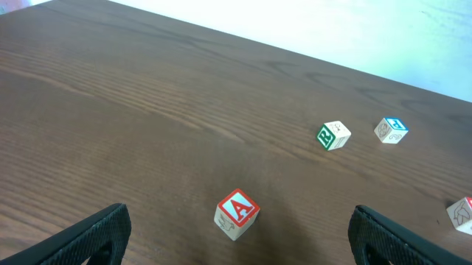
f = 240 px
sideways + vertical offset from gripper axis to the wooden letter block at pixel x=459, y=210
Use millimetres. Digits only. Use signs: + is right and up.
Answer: (267, -137)
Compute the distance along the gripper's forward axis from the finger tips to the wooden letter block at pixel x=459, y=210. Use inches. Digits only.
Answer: 5.7
